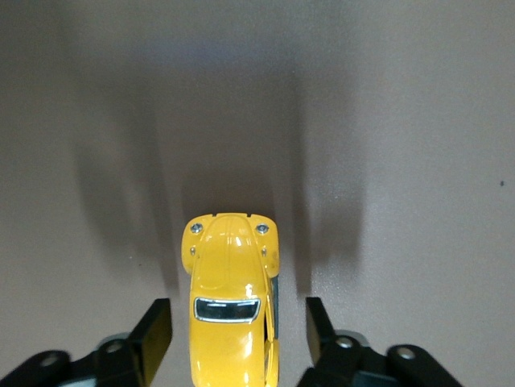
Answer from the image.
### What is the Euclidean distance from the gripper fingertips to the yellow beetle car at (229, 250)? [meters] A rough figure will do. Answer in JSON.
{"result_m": 0.05}

